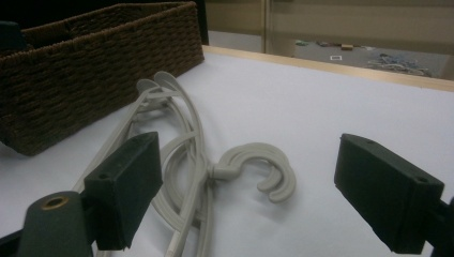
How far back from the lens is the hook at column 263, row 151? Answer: 26.3 centimetres.
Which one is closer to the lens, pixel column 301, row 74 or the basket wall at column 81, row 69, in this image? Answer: The basket wall at column 81, row 69.
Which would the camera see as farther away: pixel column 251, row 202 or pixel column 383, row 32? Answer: Pixel column 383, row 32.
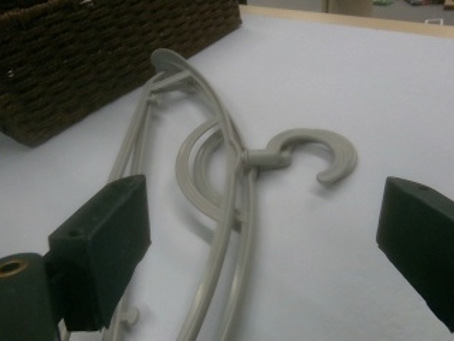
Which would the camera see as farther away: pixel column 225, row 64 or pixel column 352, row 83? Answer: Pixel column 225, row 64.
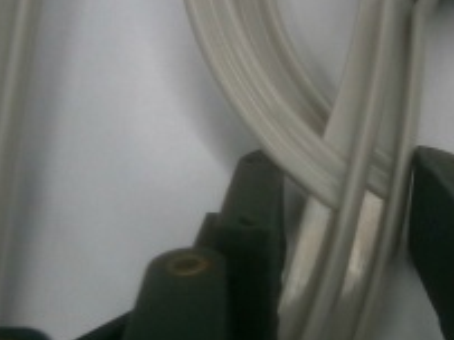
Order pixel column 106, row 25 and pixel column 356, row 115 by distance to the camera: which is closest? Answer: Pixel column 356, row 115.
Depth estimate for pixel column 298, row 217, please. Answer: 9.3 centimetres.
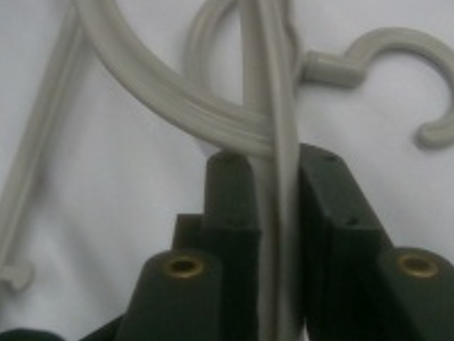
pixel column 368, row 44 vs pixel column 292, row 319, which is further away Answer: Pixel column 368, row 44.
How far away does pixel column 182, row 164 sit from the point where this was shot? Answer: 20.3 centimetres.
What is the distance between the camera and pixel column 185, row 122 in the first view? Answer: 31.9 centimetres.
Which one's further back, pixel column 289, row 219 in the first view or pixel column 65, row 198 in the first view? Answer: Pixel column 289, row 219 in the first view.
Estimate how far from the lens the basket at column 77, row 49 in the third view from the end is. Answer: 33.5 centimetres.
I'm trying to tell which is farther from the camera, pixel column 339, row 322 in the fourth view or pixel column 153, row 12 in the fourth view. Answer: Pixel column 153, row 12 in the fourth view.
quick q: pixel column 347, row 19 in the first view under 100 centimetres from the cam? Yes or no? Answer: No.
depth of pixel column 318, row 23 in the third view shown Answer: 12.1 centimetres.
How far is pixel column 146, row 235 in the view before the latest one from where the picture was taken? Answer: 11.8 centimetres.
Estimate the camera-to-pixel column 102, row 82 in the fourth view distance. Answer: 21.7 centimetres.
